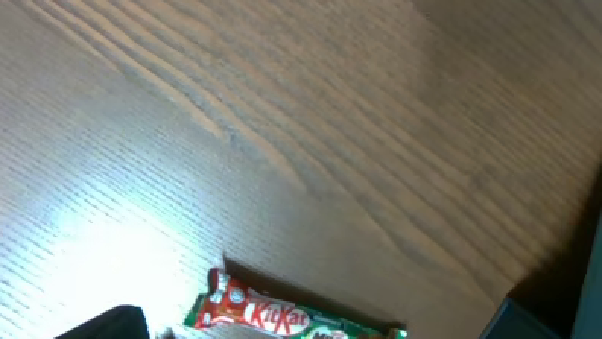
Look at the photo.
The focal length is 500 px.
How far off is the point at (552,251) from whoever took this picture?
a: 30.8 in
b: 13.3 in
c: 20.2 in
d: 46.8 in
b
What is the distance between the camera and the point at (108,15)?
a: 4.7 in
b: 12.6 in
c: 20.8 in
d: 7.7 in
b
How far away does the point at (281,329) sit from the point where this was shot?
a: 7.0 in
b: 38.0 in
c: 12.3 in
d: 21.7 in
c
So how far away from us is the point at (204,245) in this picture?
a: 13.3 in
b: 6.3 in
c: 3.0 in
a
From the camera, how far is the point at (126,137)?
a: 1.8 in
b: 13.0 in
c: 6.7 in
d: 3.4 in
b
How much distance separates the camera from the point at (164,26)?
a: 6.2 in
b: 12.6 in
b
